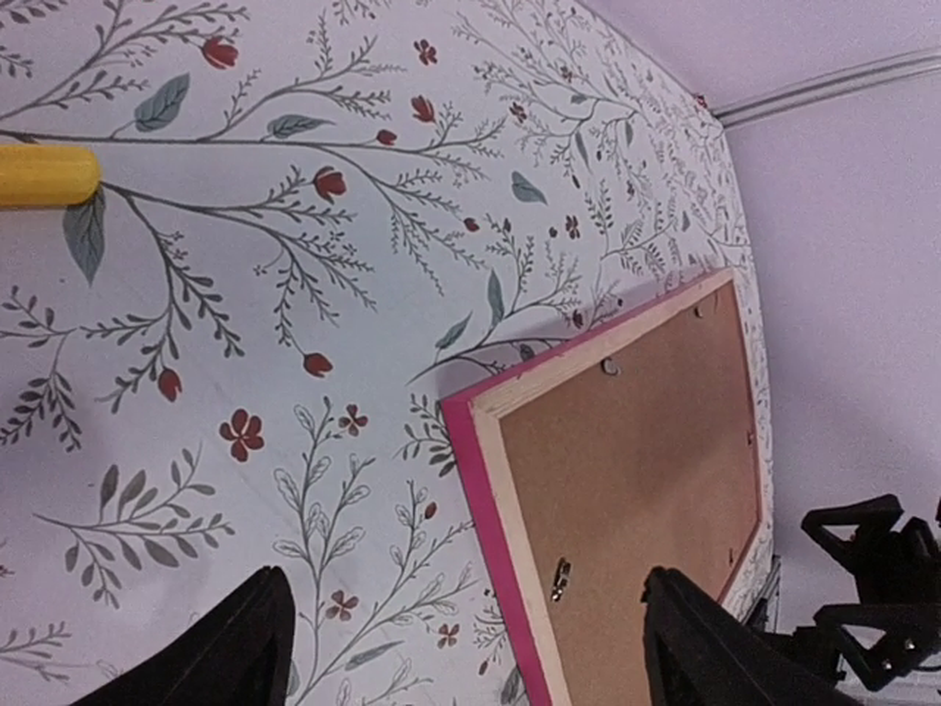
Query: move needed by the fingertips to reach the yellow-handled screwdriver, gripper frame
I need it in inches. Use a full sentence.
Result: Relative to the jaws and in their own frame, the yellow-handled screwdriver is 5.0 inches to the left, 3.3 inches up and 2.3 inches forward.
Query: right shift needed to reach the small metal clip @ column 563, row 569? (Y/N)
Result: Y.
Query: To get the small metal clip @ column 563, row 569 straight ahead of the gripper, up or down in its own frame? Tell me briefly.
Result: Move down.
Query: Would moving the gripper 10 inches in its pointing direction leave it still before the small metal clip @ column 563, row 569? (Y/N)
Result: N.
